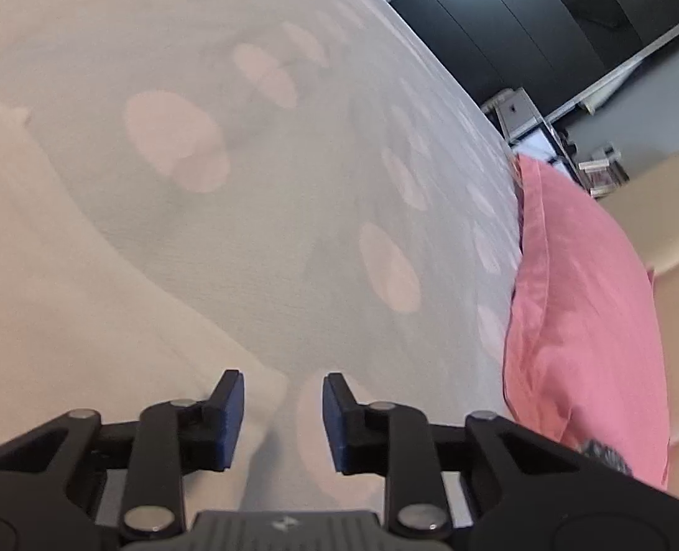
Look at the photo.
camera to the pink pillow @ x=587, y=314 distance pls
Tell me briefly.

Depth: 53.1 cm.

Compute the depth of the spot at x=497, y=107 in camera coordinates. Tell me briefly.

Somewhere near 165.5 cm.

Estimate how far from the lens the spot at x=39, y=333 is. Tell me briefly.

Around 13.2 cm.

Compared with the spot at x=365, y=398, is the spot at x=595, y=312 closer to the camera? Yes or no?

no

